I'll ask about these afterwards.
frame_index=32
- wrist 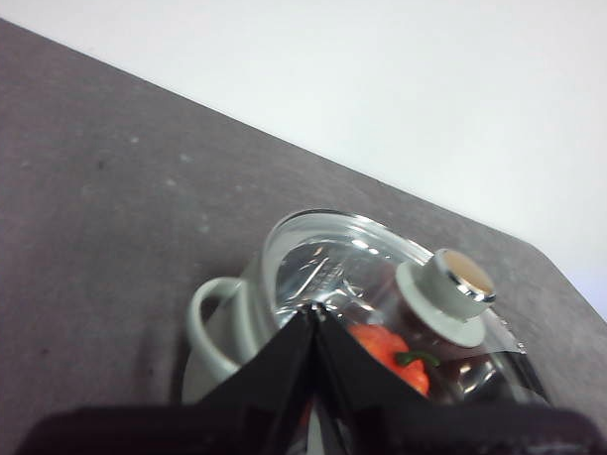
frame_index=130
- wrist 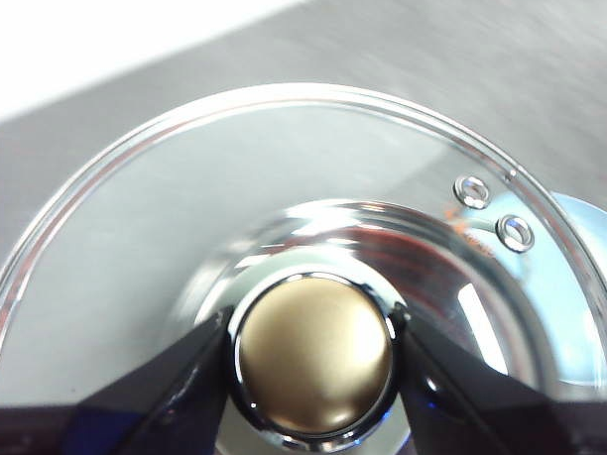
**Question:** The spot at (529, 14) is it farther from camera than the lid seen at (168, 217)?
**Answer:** Yes

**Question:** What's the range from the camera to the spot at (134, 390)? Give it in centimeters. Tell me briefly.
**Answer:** The spot at (134, 390) is at a depth of 8.4 centimeters.

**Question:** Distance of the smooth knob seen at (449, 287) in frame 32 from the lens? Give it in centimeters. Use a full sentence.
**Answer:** The camera sees the smooth knob seen at (449, 287) in frame 32 at a depth of 26.8 centimeters.

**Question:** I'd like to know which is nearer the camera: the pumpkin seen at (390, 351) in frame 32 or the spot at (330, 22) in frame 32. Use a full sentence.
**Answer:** Of the pumpkin seen at (390, 351) in frame 32 and the spot at (330, 22) in frame 32, the shallower in depth is the pumpkin seen at (390, 351) in frame 32.

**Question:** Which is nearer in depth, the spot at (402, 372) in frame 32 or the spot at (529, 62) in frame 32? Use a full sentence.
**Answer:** The spot at (402, 372) in frame 32 and the spot at (529, 62) in frame 32 differ in depth, and the closer of them is the spot at (402, 372) in frame 32.

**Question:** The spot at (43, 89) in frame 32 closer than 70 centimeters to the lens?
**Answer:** Yes

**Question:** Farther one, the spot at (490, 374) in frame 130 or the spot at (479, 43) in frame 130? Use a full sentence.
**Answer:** Ranking the spot at (490, 374) in frame 130 and the spot at (479, 43) in frame 130 by depth, the farther comes out as the spot at (479, 43) in frame 130.

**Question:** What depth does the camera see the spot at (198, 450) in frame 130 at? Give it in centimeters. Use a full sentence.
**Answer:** Along the camera's viewing axis, the spot at (198, 450) in frame 130 is 9.9 centimeters out.

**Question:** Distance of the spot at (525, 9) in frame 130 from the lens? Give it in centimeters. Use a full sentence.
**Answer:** By my estimate, the spot at (525, 9) in frame 130 is 71.4 centimeters from the camera.

